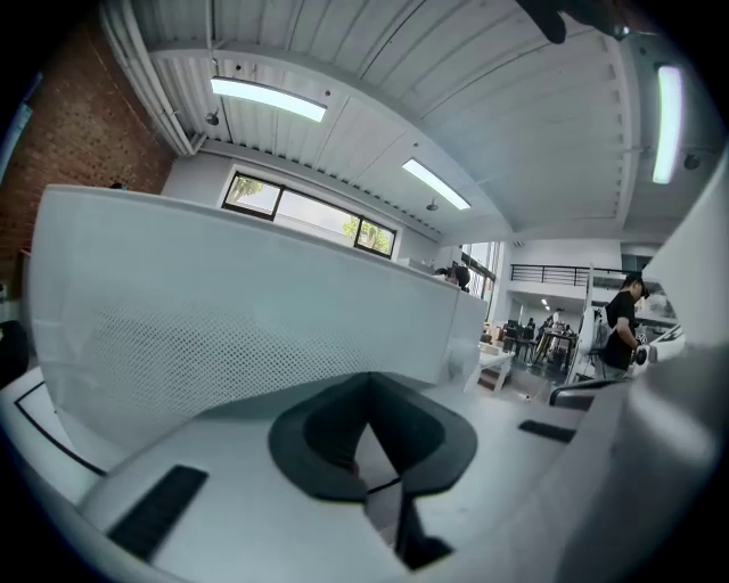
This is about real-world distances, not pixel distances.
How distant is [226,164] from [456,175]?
3627mm

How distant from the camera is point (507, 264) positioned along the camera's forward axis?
12.225ft

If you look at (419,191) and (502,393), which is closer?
(502,393)

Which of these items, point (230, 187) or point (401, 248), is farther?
point (401, 248)

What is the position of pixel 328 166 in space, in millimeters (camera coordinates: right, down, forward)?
(-618, -2046, 2424)

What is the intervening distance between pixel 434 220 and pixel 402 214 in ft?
2.435

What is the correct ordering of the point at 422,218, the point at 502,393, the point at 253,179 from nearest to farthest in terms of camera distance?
the point at 502,393 → the point at 253,179 → the point at 422,218

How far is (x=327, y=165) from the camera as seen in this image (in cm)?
240.4

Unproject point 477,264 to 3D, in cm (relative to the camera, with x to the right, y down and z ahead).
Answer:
(282.7, -67.0, 388.2)

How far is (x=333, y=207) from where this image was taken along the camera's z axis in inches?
123.86

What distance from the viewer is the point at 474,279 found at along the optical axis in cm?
391.9

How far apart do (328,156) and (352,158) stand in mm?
374

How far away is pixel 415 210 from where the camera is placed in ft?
10.832

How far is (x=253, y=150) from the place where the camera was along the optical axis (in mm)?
2029

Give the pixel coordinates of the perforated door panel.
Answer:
[227,331]

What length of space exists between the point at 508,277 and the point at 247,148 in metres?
6.279

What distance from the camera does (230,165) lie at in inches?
79.29

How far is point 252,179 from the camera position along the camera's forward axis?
2.377 metres
